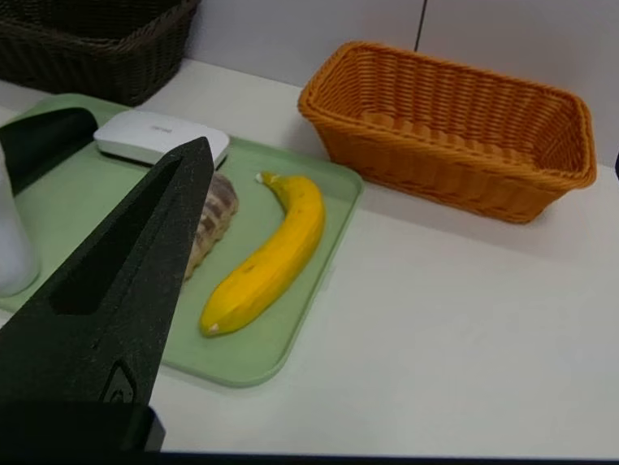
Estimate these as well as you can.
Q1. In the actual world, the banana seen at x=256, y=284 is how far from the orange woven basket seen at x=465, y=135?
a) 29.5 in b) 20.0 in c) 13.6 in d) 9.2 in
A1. c) 13.6 in

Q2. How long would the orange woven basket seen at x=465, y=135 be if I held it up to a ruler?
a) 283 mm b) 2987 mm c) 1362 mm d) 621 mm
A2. a) 283 mm

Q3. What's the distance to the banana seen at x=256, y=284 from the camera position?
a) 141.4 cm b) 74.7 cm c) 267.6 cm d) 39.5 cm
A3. d) 39.5 cm

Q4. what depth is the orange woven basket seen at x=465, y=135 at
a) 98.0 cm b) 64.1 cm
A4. b) 64.1 cm

